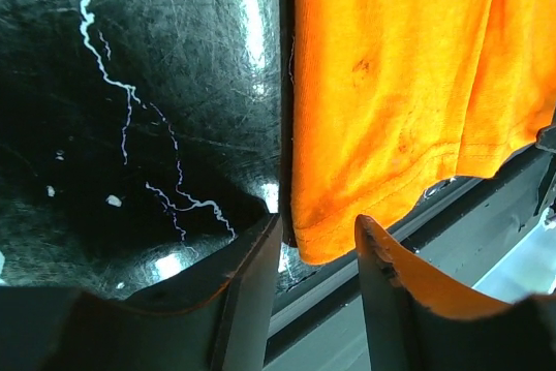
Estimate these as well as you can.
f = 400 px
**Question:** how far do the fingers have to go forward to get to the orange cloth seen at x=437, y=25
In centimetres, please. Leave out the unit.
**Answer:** 6.1

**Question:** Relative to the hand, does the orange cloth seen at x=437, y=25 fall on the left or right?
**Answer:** right

